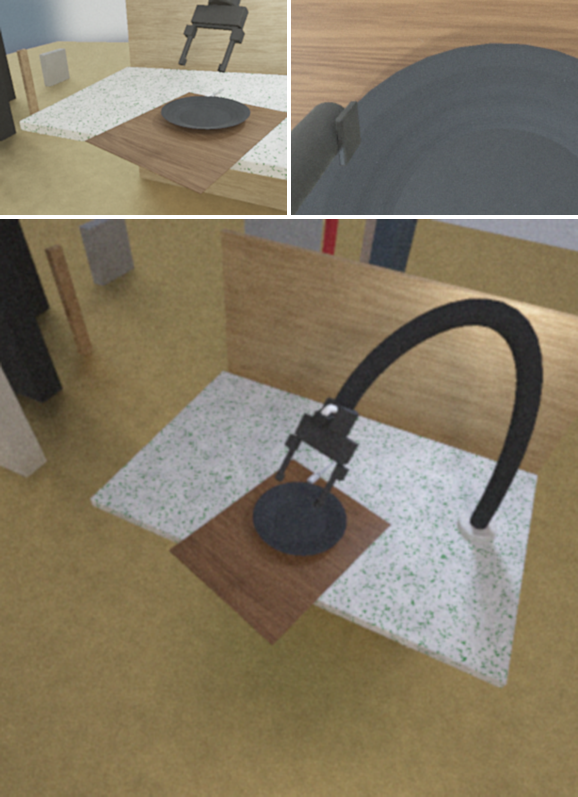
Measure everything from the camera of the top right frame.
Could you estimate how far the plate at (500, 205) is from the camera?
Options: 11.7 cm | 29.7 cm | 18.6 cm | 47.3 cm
29.7 cm
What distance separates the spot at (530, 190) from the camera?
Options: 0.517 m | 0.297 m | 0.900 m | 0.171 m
0.297 m
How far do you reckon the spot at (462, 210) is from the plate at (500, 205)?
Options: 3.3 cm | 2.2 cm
2.2 cm
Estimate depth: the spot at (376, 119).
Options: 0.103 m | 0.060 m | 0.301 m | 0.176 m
0.301 m
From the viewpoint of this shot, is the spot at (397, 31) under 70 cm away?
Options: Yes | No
Yes
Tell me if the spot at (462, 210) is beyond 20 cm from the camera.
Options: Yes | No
Yes
